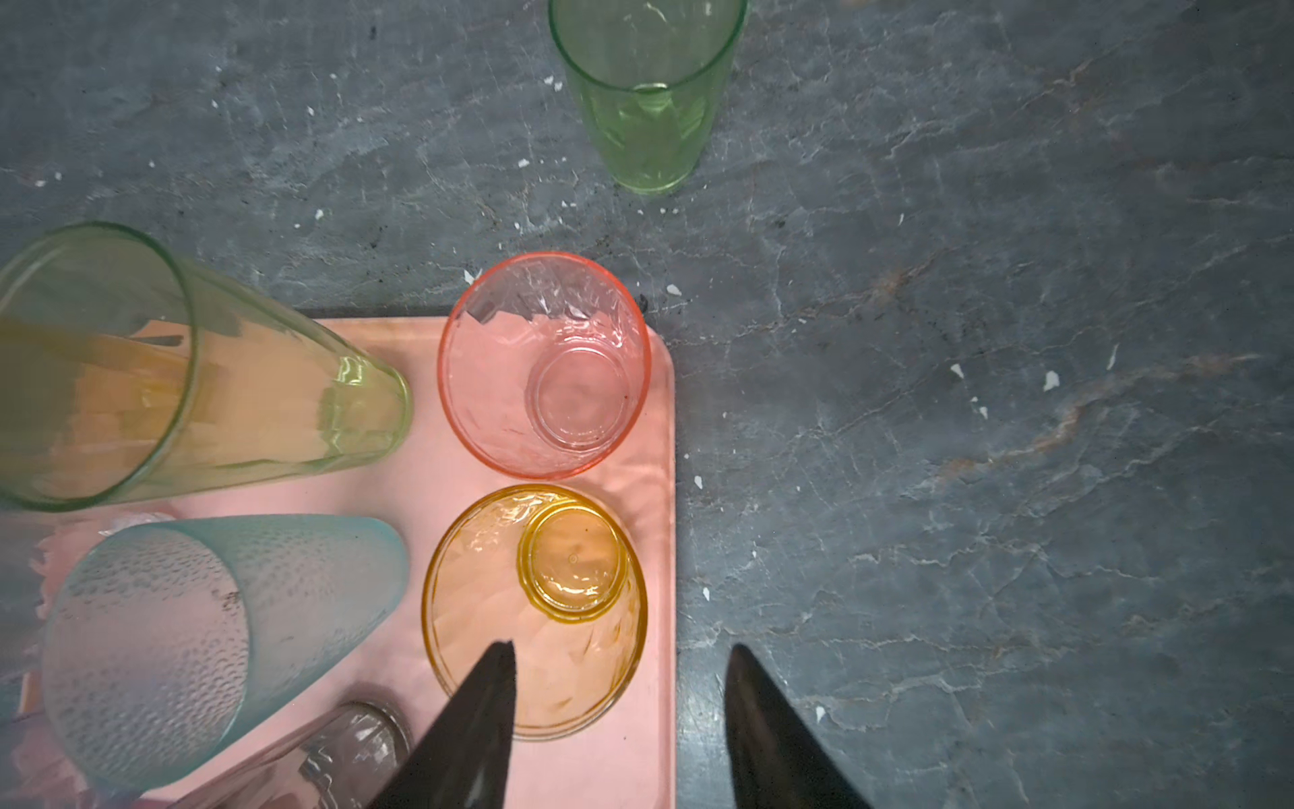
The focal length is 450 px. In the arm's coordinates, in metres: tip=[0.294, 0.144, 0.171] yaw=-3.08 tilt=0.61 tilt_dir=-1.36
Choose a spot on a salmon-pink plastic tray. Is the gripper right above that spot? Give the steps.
Salmon-pink plastic tray: at (604, 768)
Spot straight below the gripper: (644, 544)
Offset right in the picture ≈ -0.023 m
Offset up in the picture ≈ -0.108 m
Picture right, in the arm's axes = (cos(yaw), sin(yaw)) = (cos(-3.08), sin(-3.08)) = (-0.998, -0.062)
Picture up, in the arm's axes = (-sin(yaw), cos(yaw)) = (0.062, -0.998)
Move = offset right × picture right + offset up × picture up = -0.023 × (-0.998, -0.062) + (-0.108) × (0.062, -0.998) = (0.016, 0.109) m
Goal = tip + move = (0.294, 0.144) + (0.016, 0.109) = (0.310, 0.253) m
Distance to move = √(0.016² + 0.109²) = 0.110 m
Lined up (within 0.02 m)? 0.110 ≥ 0.02, so no
